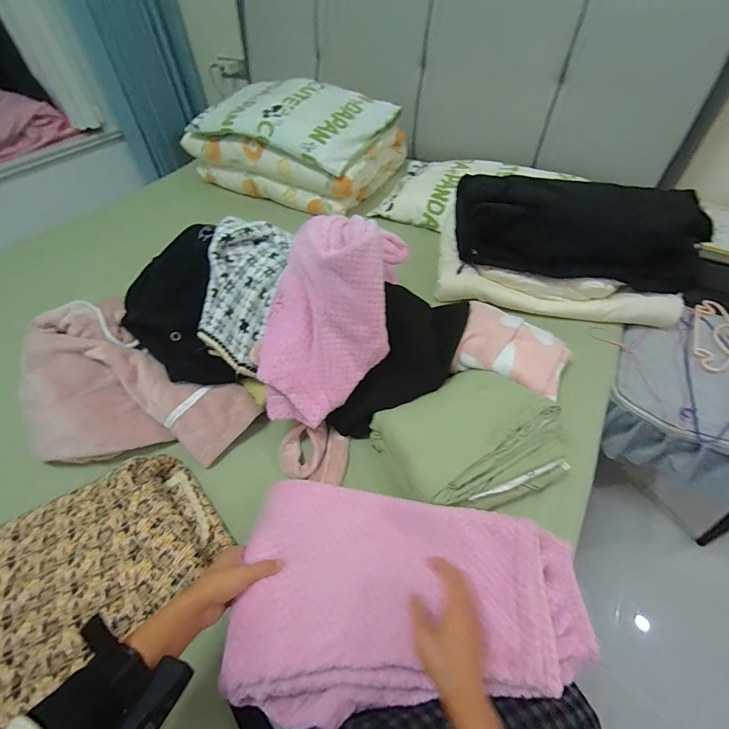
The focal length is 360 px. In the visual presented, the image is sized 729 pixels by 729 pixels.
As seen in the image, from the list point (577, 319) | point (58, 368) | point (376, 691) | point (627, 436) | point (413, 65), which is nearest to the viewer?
point (376, 691)

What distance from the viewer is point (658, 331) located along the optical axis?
0.868 m

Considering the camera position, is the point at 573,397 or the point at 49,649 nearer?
the point at 49,649

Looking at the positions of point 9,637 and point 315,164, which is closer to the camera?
point 9,637

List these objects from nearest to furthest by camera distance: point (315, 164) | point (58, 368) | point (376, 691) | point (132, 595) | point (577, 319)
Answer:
point (376, 691) → point (132, 595) → point (58, 368) → point (577, 319) → point (315, 164)

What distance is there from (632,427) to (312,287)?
2.373ft

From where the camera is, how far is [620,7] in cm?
99.3

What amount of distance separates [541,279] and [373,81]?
1.084 meters

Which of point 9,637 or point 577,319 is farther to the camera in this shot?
point 577,319

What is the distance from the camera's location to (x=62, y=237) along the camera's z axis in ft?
4.011

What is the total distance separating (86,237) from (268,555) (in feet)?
4.393

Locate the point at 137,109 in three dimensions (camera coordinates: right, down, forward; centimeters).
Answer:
(-121.5, -136.4, 194.1)

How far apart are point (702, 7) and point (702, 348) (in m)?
0.890

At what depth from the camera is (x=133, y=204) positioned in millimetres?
1331

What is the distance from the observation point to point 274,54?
1490 mm

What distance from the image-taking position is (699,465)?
2.436 ft

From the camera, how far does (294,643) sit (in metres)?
0.424

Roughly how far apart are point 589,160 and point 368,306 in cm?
112.4

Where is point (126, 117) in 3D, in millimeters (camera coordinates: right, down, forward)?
(-1277, -1326, 1948)

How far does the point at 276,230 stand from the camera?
0.786 m

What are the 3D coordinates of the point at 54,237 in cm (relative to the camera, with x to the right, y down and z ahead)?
(-103.9, -42.6, 121.9)

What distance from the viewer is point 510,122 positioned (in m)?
1.263

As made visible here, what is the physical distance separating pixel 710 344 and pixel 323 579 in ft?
3.202
